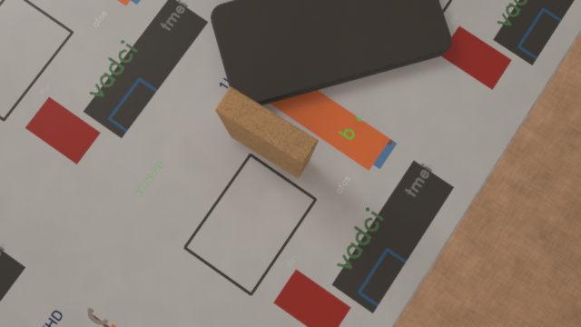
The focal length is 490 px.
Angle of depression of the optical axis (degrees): 83 degrees
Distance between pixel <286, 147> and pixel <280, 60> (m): 0.102 m
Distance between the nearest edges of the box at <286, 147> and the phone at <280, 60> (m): 0.008 m
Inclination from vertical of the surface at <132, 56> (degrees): 90 degrees
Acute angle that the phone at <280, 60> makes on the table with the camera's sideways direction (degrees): 16 degrees
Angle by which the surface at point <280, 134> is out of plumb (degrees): 90 degrees
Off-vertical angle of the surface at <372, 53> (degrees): 90 degrees
